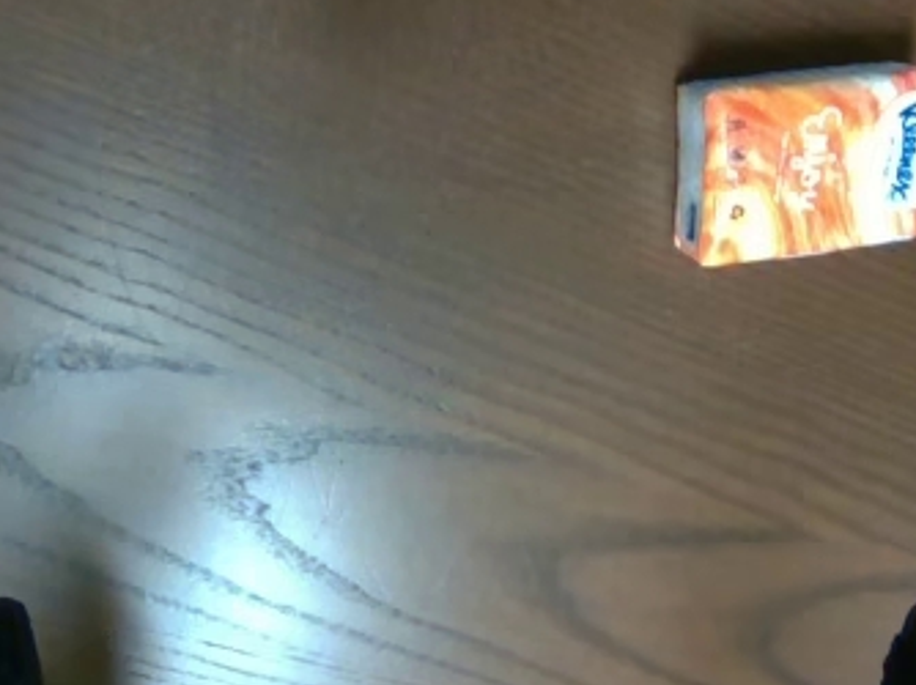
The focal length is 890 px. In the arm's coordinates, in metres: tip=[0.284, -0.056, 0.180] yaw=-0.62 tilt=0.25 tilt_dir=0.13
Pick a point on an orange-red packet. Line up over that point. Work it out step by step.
Orange-red packet: pixel (810, 141)
Going straight down, the gripper lands at: (340, 273)
Offset right in the picture ≈ 0.133 m
Offset up in the picture ≈ 0.044 m
Picture right, in the arm's axes = (cos(yaw), sin(yaw)) = (cos(-0.62), sin(-0.62)) = (0.814, -0.581)
Picture up, in the arm's axes = (-sin(yaw), cos(yaw)) = (0.581, 0.814)
Move = offset right · picture right + offset up · picture up = 0.133 · (0.814, -0.581) + 0.044 · (0.581, 0.814) = (0.134, -0.041) m
New position = tip + move = (0.284, -0.056) + (0.134, -0.041) = (0.418, -0.097) m
Distance to move = √(0.134² + (-0.041)²) = 0.140 m
Lined up already (within 0.02 m)? 0.140 ≥ 0.02, so no
